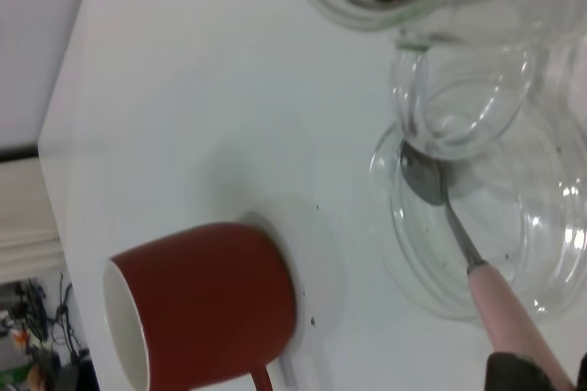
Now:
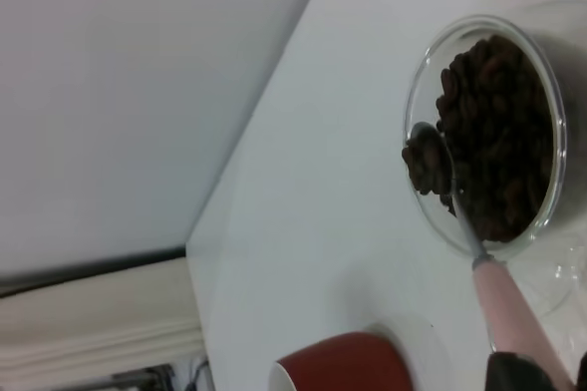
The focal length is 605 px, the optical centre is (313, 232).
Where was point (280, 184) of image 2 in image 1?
[132, 40]
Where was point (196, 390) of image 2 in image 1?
[67, 312]
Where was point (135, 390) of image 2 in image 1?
[5, 314]
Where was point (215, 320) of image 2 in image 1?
[73, 228]
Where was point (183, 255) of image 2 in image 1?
[36, 155]
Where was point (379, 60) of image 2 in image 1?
out of view
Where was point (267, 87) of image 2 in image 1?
out of view
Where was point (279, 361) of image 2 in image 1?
[113, 259]
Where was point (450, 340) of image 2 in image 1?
[340, 222]
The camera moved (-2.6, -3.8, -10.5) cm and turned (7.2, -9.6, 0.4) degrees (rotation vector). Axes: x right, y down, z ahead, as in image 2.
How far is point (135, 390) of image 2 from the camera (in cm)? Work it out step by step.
Match in image 1: (5, 314)
Lens distortion: small
Without the rotation = (5, 314) rotated by (-7.2, 9.6, -0.4) degrees = (119, 387)
Disparity in x = 119 − 135 = -16 px
Pixels from centre = 119 − 313 = -194 px
Depth = (focal length × move right − pixels from centre × move ahead) ÷ disparity = (605 × (-2.6) − (-194) × (-10.5)) ÷ (-16) = (-1573 − 2037) ÷ (-16) = -3610 ÷ (-16) = 225.6 cm
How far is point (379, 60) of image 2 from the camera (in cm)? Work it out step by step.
Match in image 1: out of view, so can't triangulate
Estimated depth ≈ 41.7 cm
